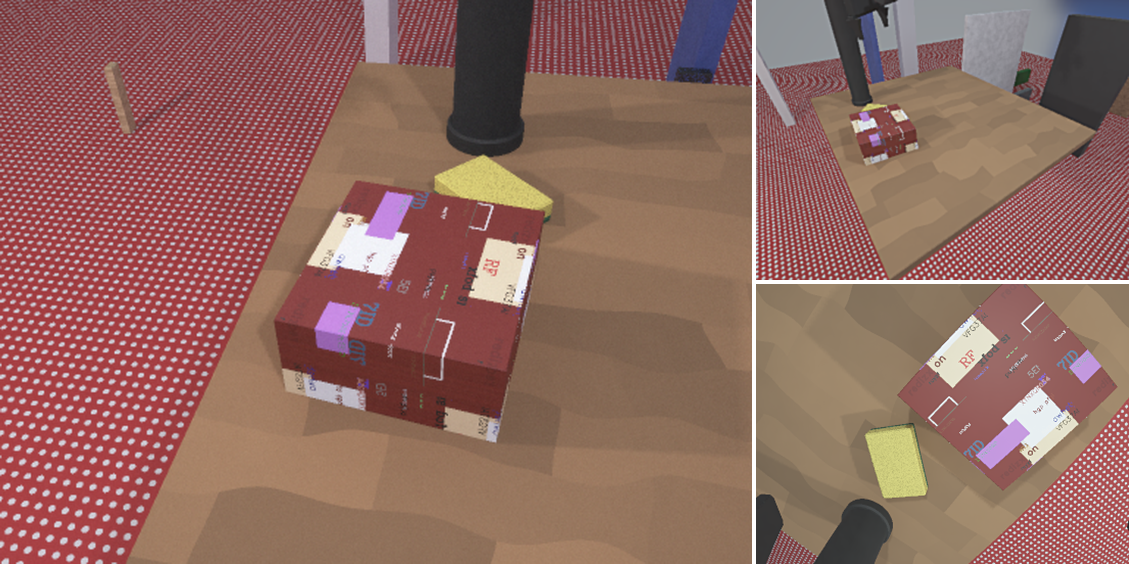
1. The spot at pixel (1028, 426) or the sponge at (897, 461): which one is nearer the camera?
The spot at pixel (1028, 426)
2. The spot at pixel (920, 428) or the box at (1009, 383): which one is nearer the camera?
The box at (1009, 383)
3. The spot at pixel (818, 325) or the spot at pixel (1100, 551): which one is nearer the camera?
The spot at pixel (818, 325)
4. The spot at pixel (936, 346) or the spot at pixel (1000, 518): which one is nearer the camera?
The spot at pixel (936, 346)
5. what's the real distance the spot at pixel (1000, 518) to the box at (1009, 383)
24 cm
